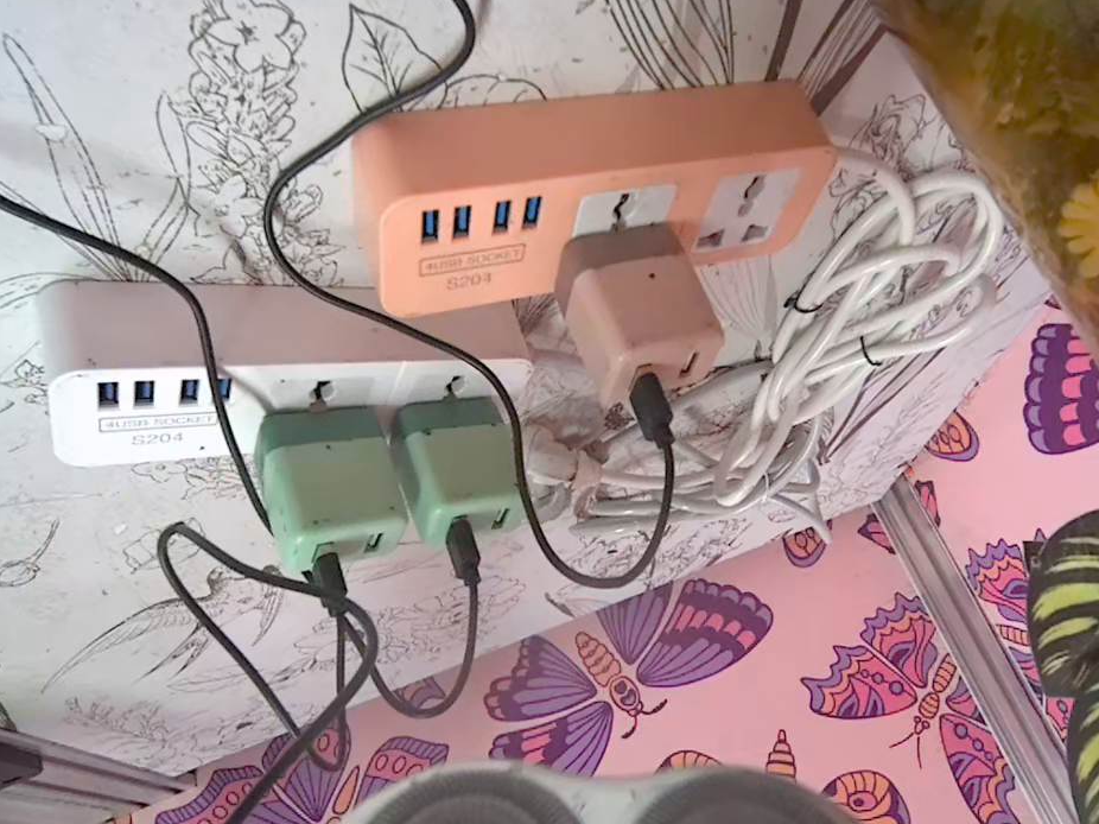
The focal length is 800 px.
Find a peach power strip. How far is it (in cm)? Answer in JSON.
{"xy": [481, 182], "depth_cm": 22.8}
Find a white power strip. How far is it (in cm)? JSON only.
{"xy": [299, 355], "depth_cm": 25.9}
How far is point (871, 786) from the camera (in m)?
0.75
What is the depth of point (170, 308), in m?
0.24
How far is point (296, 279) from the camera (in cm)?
24.5
